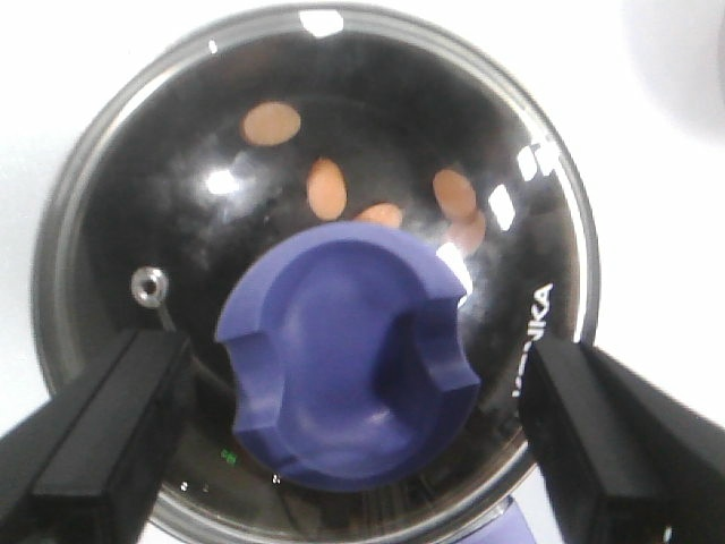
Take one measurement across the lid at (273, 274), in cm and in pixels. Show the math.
True span ≈ 17.1 cm
Edge pixels: (35, 276), (597, 272)
Span in pixels = √((597 - 35)² + (276 - 272)²) = 562 px
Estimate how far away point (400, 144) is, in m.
0.24
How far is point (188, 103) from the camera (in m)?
0.17
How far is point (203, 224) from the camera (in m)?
0.23
